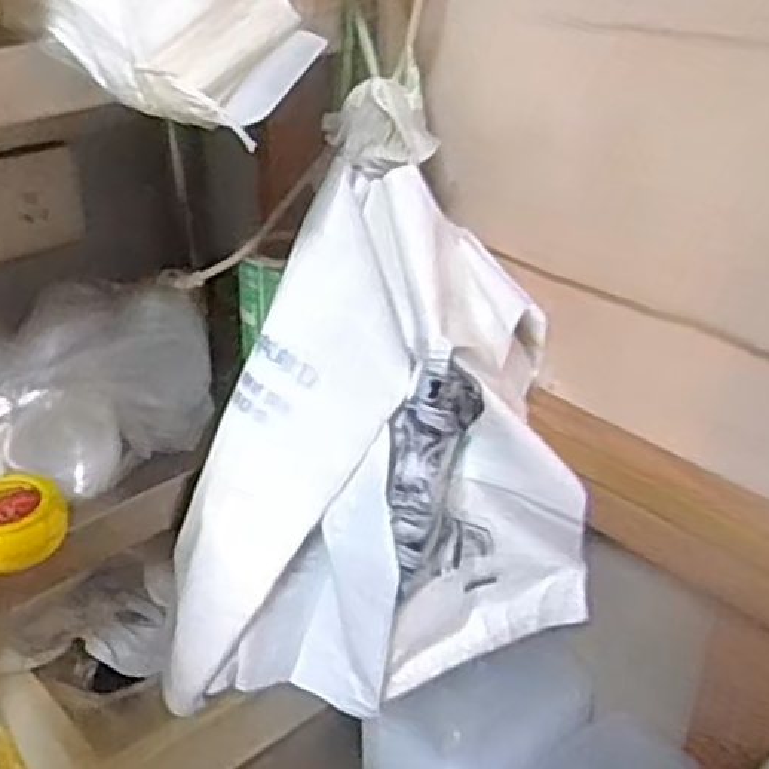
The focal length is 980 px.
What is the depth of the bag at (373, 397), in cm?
65.6
